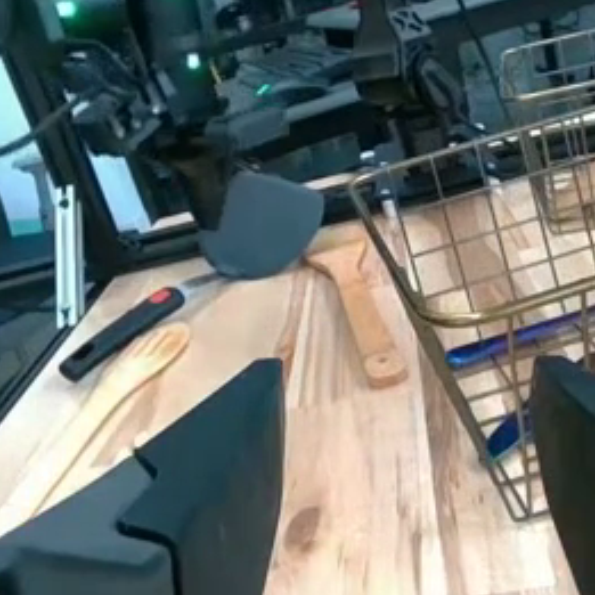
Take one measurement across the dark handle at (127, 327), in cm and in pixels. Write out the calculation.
True size: about 11.8 cm
Edges: (62, 375), (179, 291)
Size in the image = sqrt((179 - 62)^2 + (375 - 291)^2) = 144 px
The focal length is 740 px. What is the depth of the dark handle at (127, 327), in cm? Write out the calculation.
Depth = focal length * true size / size in the image = 740 * 11.8 / 144 = 60.6 cm
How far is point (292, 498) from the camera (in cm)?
38.1
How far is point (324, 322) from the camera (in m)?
0.565
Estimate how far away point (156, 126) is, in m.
0.534
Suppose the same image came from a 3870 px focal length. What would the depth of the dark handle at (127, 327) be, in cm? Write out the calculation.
Depth = focal length * true size / size in the image = 3870 * 11.8 / 144 = 317.1 cm
